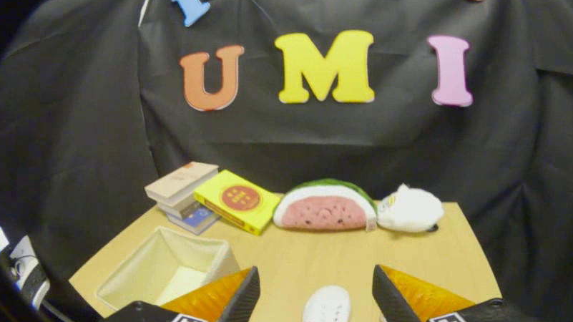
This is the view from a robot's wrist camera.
In top-left-origin pixel coordinates, would checking whether the y of the white shoe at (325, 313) exceeds the y of the watermelon plush at (325, 204) return true?
Yes.
Suppose someone insists the small white plush at (411, 211) is not closer to the camera than the white shoe. Are they right or wrong?
Right.
Suppose wrapping paper unrolled sideways across the frame reached the small white plush at (411, 211) first and the white shoe second. Which edge, left or right, did it start at?
Right.
In the image, which direction should the small white plush at (411, 211) be nudged to increase its distance from the watermelon plush at (325, 204), left or right?
Right.
Starting at the middle of the photo, does the path to the storage box at (176, 261) head towards or away from the right border?
Away from.
If this scene were split into depth-ordered layers for compositing, would the layer for the yellow book sit below the layer for the white shoe?
Yes.
